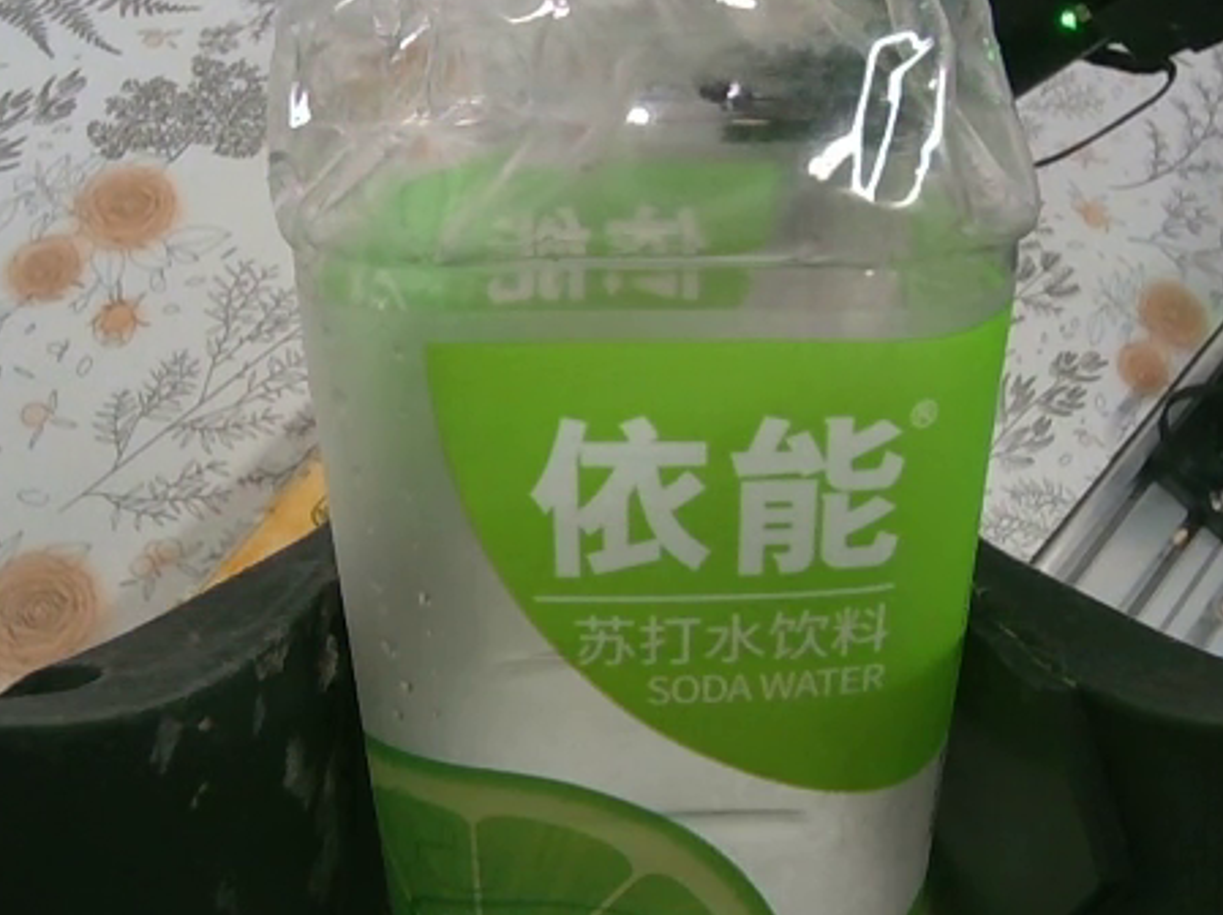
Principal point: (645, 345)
### Determine the 3D coordinates of the green label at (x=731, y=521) in the camera frame, defined as x forward, y left, z up, and express them in inches.
(2.9, -0.2, -0.5)

### What is the position of the bottle in inches, measured from the camera along the axes x forward, y left, z up?
(2.7, 0.0, 0.4)

